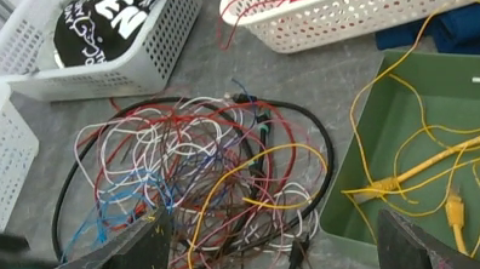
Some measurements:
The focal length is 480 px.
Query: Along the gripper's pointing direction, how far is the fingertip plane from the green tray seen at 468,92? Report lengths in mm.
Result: 268 millimetres
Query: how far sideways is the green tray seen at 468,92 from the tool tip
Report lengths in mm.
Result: 192 millimetres right
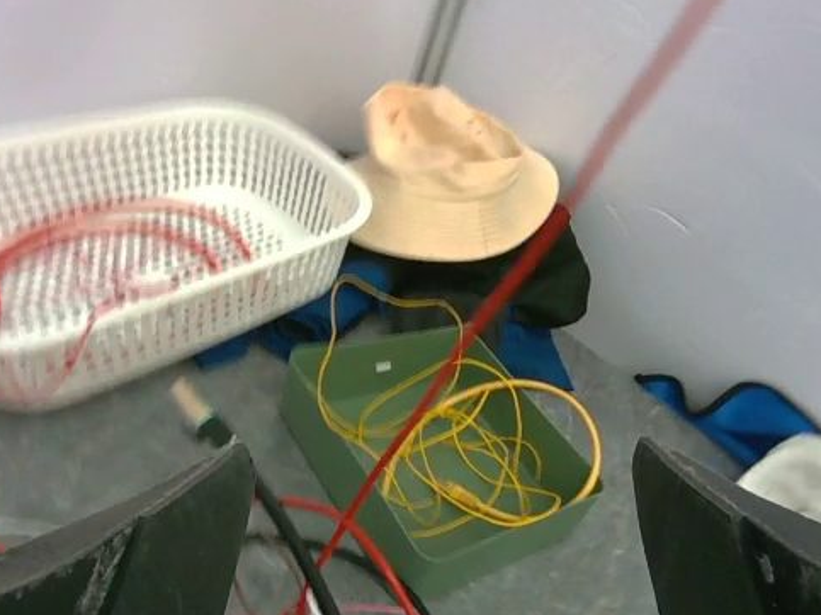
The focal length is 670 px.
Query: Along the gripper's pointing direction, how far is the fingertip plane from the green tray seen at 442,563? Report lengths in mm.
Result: 95 millimetres
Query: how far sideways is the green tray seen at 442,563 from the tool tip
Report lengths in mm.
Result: 3 millimetres left
